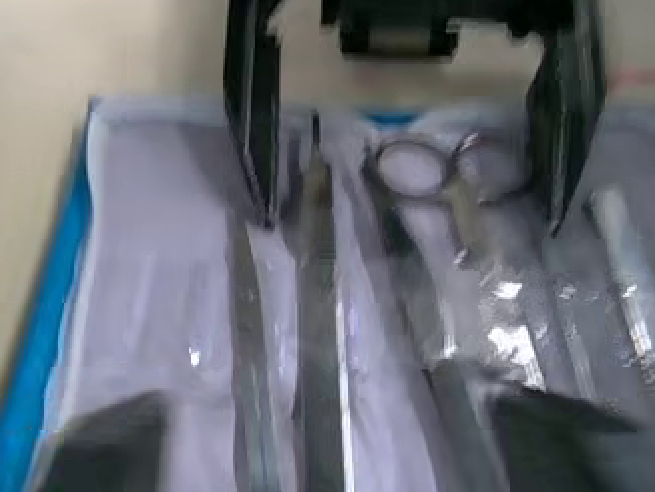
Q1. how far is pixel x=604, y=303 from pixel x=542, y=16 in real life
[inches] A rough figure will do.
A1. 4

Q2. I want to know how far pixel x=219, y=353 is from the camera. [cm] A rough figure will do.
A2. 19

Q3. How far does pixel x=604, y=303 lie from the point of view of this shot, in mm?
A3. 200

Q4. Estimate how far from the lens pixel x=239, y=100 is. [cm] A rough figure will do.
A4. 22

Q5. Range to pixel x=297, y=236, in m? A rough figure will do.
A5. 0.21

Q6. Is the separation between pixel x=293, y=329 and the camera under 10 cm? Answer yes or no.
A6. no

